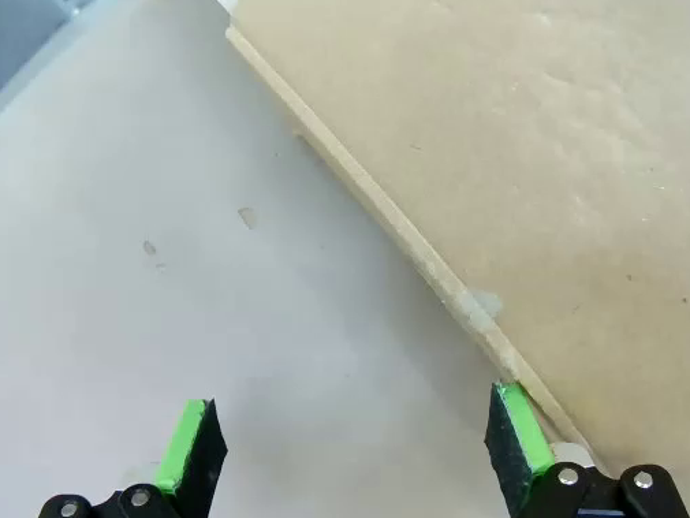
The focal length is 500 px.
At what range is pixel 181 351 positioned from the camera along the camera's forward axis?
0.253 m

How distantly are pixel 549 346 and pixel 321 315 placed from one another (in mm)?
140

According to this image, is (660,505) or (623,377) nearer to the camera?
(660,505)

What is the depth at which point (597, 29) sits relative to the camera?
0.274 ft

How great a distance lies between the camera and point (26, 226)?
27.8 cm

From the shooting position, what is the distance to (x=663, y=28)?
0.074 metres

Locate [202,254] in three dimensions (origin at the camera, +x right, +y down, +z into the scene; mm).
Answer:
(-76, -2, 257)

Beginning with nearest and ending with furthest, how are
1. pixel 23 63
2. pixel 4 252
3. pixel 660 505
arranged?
pixel 660 505 < pixel 4 252 < pixel 23 63

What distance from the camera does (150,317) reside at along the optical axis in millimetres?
258

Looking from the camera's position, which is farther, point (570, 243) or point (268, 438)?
point (268, 438)

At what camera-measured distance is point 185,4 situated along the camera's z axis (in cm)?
28.0

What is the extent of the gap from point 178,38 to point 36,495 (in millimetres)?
312

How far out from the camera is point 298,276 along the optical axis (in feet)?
0.817

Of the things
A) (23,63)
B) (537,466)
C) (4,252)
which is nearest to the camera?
(537,466)

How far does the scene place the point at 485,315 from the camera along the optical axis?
5.20 inches

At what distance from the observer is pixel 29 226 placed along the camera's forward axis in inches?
10.91

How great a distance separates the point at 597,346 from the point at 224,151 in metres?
0.215

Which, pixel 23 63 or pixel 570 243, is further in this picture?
pixel 23 63

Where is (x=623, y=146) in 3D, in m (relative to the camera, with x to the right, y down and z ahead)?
(0.058, -0.023, 0.090)

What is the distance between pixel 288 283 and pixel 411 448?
0.103 metres

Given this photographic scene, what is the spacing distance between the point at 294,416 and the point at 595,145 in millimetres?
195

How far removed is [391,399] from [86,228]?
20.1 centimetres

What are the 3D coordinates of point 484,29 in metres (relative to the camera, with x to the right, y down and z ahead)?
(0.032, -0.051, 0.100)
